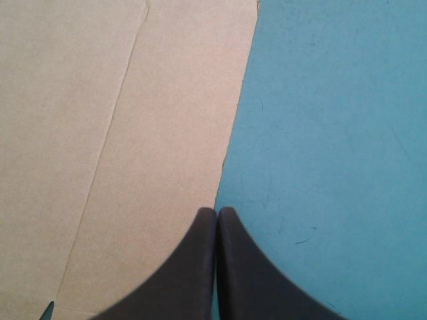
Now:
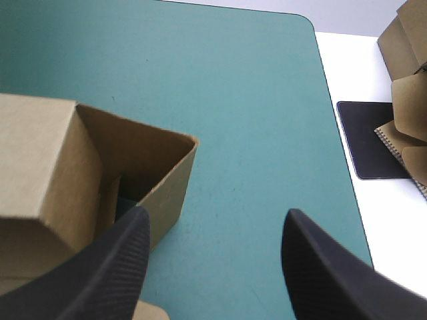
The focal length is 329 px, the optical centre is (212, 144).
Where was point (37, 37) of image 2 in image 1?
out of view
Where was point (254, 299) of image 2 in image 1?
[394, 146]
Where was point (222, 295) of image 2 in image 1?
[349, 130]
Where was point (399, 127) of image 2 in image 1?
out of view
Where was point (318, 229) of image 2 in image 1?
on the gripper
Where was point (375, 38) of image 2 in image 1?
out of view
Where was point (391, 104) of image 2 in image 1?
out of view
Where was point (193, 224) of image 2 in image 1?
[321, 35]
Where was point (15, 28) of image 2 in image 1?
out of view
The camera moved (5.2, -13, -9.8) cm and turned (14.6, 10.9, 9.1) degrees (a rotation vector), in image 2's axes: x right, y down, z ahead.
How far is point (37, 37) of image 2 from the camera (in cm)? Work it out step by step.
Match in image 1: out of view, so can't triangulate
Depth by eye ≈ 50.5 cm
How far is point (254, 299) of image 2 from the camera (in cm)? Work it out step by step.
Match in image 1: (394, 146)
Lens distortion: small
Without the rotation = (394, 146) rotated by (-14.6, -10.9, -9.1) degrees = (327, 205)
Disparity in y = 205 - 299 = -94 px
Pixels from centre = 205 - 144 = 61 px
Depth = (focal length × move down - pixels from centre × move ahead) / disparity = (329 × (-13) - 61 × (-9.8)) / (-94) = (-4277 - (-597.8)) / (-94) = -3679.2 / (-94) = 39.1 cm
